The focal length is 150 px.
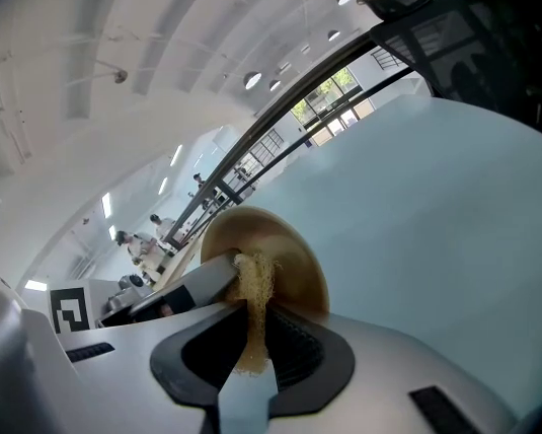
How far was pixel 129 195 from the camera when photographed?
3.725m

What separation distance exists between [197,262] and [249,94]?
22.603ft

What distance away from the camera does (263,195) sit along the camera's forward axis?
67.5 centimetres

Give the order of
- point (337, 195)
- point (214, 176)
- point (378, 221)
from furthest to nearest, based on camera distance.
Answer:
point (214, 176)
point (337, 195)
point (378, 221)

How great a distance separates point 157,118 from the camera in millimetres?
2408

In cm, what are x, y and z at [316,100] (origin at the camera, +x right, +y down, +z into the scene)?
(195.3, -475.5, 544.0)

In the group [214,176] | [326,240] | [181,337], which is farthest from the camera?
[214,176]

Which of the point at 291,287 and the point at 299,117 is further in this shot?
the point at 299,117

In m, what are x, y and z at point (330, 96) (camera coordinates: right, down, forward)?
(2.508, -4.856, 5.228)

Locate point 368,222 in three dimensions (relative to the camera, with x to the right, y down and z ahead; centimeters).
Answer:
(13.9, 0.7, 20.3)

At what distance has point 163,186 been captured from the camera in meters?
4.944

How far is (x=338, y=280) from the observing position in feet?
0.571

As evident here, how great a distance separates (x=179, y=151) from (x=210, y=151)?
3.905ft

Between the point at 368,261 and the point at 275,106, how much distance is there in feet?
2.605

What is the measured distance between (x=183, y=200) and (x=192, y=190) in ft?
1.748

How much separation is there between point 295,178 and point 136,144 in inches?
120.99

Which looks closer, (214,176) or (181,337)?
(181,337)

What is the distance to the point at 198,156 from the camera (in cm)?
550.8

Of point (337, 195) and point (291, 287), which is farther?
point (337, 195)

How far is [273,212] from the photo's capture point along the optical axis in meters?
0.473

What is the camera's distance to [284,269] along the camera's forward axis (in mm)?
115

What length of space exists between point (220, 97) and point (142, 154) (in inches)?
144.14

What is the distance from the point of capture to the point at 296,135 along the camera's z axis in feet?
20.914
